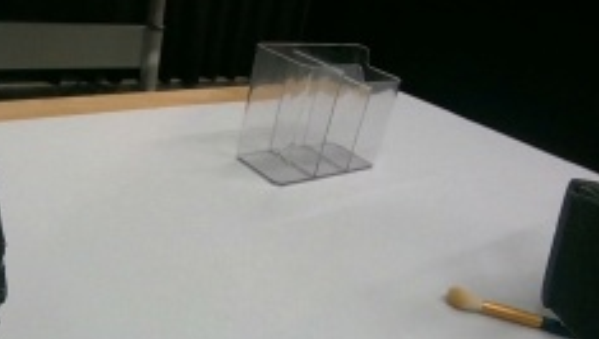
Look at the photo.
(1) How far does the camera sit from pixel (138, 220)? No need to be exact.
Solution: 36 cm.
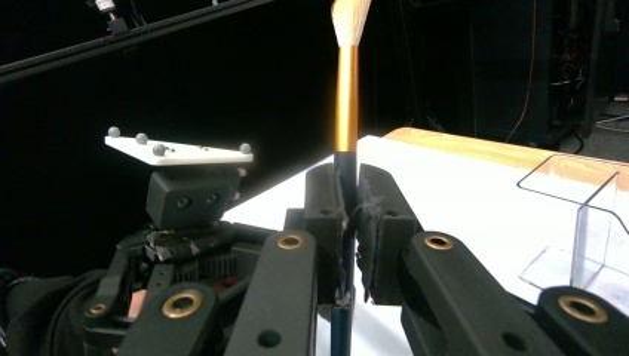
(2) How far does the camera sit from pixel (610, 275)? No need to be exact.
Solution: 22 cm.
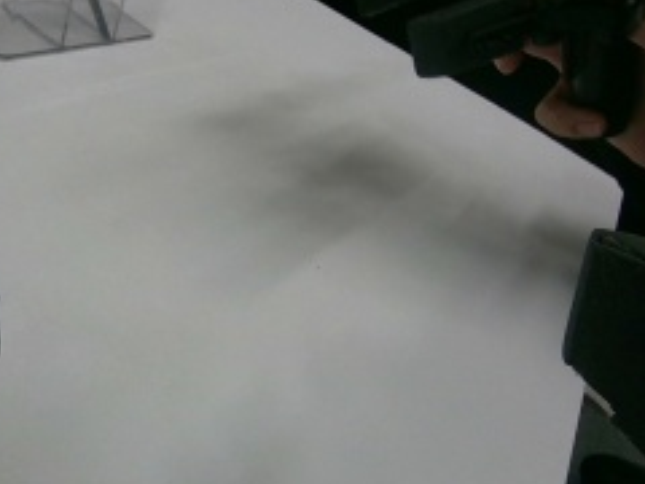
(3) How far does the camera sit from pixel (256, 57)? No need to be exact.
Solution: 43 cm.
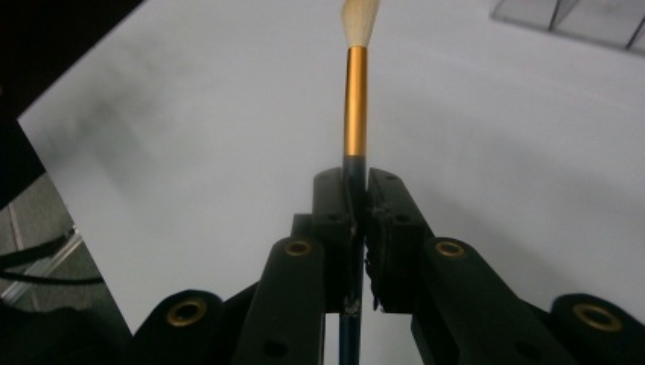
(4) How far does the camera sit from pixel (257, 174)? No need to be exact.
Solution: 24 cm.
